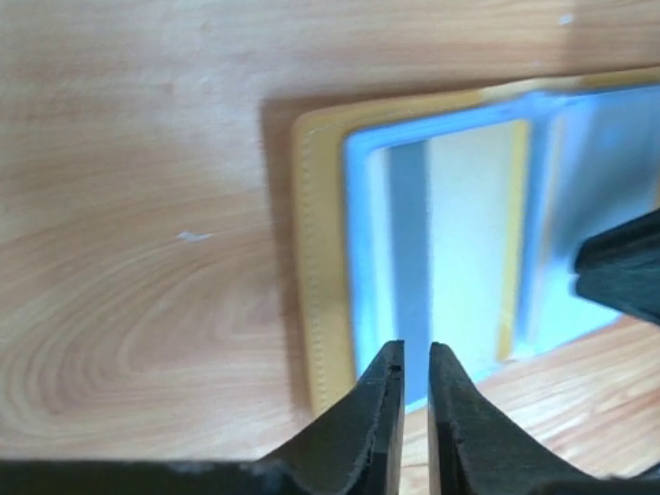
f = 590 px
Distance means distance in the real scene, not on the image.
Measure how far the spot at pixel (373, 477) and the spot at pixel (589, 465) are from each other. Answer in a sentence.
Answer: The distance from the spot at pixel (373, 477) to the spot at pixel (589, 465) is 27.5 centimeters.
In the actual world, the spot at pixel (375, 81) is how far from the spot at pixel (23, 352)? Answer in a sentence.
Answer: The distance from the spot at pixel (375, 81) to the spot at pixel (23, 352) is 10.5 centimeters.
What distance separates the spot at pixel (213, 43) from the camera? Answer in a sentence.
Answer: The range from the camera to the spot at pixel (213, 43) is 13.6 centimeters.
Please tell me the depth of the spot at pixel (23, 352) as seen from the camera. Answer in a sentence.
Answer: The z-distance from the camera to the spot at pixel (23, 352) is 14.2 centimeters.
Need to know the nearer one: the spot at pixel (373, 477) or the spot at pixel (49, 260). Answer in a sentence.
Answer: In the depth comparison of the spot at pixel (373, 477) and the spot at pixel (49, 260), the closer one is the spot at pixel (373, 477).
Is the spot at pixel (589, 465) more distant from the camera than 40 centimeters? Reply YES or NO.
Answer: NO.
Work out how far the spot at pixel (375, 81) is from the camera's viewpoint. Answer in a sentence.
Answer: Measured from the camera, the spot at pixel (375, 81) is 15.5 centimeters away.
